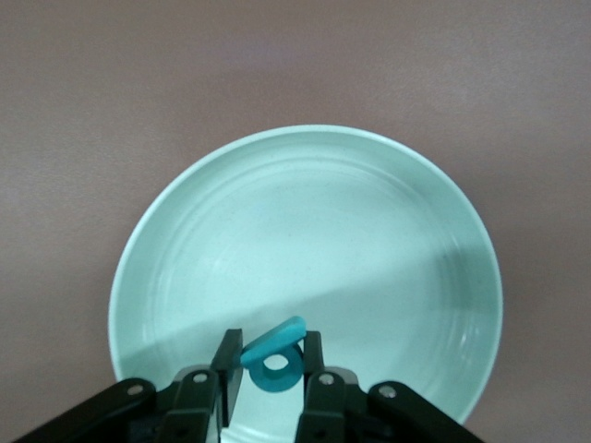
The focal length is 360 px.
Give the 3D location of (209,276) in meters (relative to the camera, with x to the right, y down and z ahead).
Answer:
(-0.047, 0.029, 0.191)

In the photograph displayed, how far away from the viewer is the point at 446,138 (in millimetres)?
200

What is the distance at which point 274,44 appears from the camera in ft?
0.61

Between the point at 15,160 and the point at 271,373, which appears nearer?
the point at 271,373

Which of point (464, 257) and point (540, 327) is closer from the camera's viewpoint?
point (464, 257)

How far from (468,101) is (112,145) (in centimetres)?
19.4

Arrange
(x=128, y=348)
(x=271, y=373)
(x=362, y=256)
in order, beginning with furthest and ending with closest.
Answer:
(x=362, y=256), (x=128, y=348), (x=271, y=373)

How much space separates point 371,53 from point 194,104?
9.8 cm

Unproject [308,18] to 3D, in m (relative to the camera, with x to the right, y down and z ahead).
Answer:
(0.006, -0.106, 0.185)

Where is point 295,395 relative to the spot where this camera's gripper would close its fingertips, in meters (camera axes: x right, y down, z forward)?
(0.009, 0.039, 0.040)

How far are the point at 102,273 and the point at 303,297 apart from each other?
109mm

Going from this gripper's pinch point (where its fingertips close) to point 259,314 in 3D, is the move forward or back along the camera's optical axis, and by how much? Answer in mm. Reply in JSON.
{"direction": "forward", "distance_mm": 33}

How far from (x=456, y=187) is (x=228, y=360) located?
13.2cm

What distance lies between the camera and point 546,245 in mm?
213

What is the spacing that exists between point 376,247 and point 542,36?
150mm

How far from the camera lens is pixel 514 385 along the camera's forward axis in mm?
222

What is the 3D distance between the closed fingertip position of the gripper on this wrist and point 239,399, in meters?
0.06

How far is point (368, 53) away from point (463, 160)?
0.261 feet

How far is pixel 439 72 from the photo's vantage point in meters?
0.20

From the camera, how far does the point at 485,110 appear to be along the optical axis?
0.655ft

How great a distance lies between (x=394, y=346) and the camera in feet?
0.68

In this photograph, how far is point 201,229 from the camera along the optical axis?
0.609 ft

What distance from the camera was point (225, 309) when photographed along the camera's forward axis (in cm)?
19.4

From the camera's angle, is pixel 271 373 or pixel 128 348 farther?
pixel 128 348

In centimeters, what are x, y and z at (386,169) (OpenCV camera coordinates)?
(4.6, -2.8, 18.4)

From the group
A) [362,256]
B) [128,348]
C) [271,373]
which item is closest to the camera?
[271,373]

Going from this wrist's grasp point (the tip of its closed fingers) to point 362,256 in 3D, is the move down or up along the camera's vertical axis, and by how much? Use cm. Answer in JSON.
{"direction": "up", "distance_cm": 4.1}
